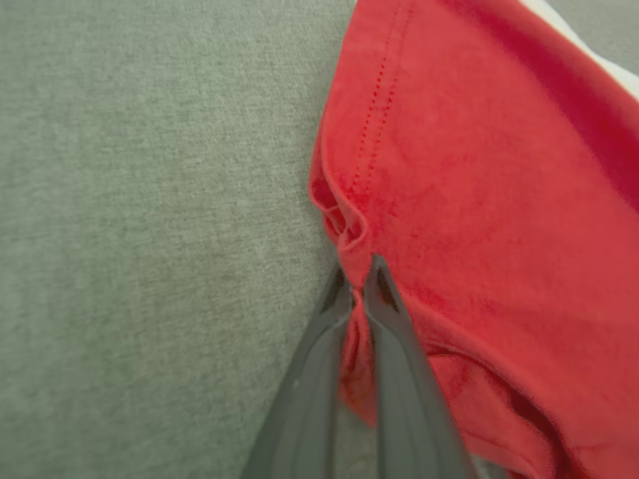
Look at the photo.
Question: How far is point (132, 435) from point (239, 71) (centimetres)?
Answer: 11.1 centimeters

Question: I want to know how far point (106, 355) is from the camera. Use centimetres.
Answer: 8.1 centimeters

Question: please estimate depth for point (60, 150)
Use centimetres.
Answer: 9.7 centimeters

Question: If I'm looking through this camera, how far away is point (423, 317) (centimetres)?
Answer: 8.9 centimeters

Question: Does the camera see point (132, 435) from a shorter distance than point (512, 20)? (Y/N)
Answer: Y

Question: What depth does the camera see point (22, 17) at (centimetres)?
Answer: 11.6 centimeters

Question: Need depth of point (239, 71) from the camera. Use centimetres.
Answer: 11.5 centimeters

